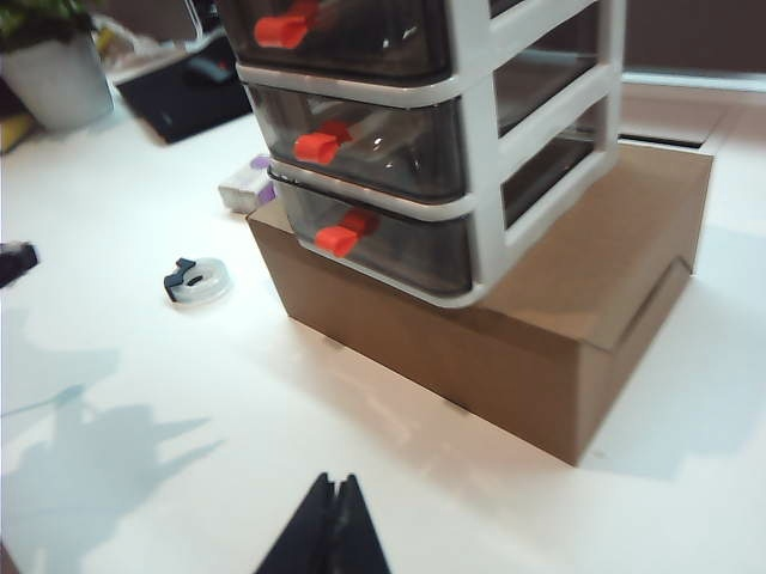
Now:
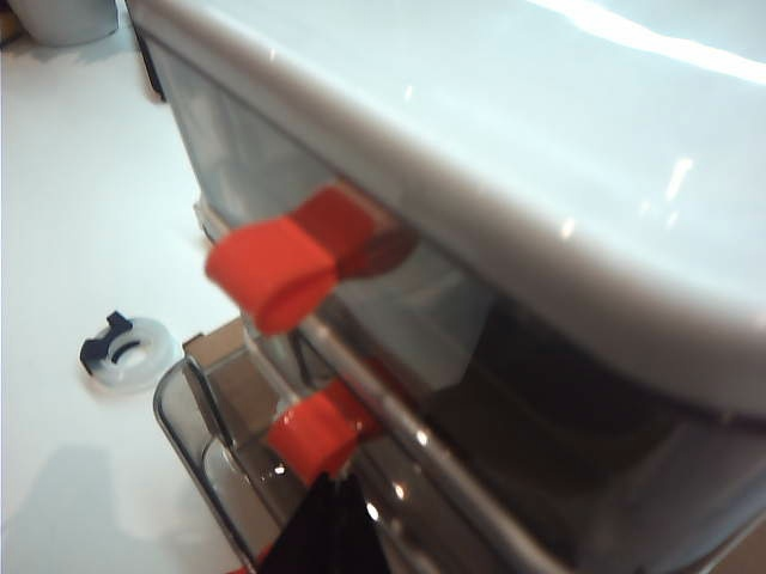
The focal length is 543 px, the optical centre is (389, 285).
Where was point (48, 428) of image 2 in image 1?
[153, 333]
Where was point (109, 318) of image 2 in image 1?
[178, 263]
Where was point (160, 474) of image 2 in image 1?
[242, 334]
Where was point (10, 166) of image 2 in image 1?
[62, 208]
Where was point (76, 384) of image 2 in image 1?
[164, 307]
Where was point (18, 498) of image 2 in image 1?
[145, 371]
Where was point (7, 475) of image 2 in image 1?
[133, 362]
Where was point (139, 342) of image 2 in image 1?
[202, 276]
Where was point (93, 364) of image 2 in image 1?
[175, 288]
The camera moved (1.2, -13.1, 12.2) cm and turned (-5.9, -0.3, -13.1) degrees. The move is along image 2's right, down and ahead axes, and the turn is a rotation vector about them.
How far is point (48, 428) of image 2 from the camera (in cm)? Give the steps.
In image 1: (153, 333)
Lens distortion: small
With the camera's turn undone = (153, 333) rotated by (5.9, 0.3, 13.1) degrees = (158, 223)
Parallax in y = 223 − 428 = -205 px
Pixels from centre = 223 − 285 = -62 px
Depth = (focal length × move down − pixels from centre × move ahead) ÷ parallax = (543 × (-13.1) − (-62) × 12.2) ÷ (-205) = (-7113.3 − (-756.4)) ÷ (-205) = -6356.9 ÷ (-205) = 31.0 cm
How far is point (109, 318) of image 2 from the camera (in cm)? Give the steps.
In image 1: (178, 263)
Lens distortion: small
With the camera's turn undone = (178, 263) rotated by (5.9, 0.3, 13.1) degrees = (195, 159)
Parallax in y = 159 − 318 = -159 px
Pixels from centre = 159 − 285 = -126 px
Depth = (focal length × move down − pixels from centre × move ahead) ÷ parallax = (543 × (-13.1) − (-126) × 12.2) ÷ (-159) = (-7113.3 − (-1537.2)) ÷ (-159) = -5576.1 ÷ (-159) = 35.1 cm
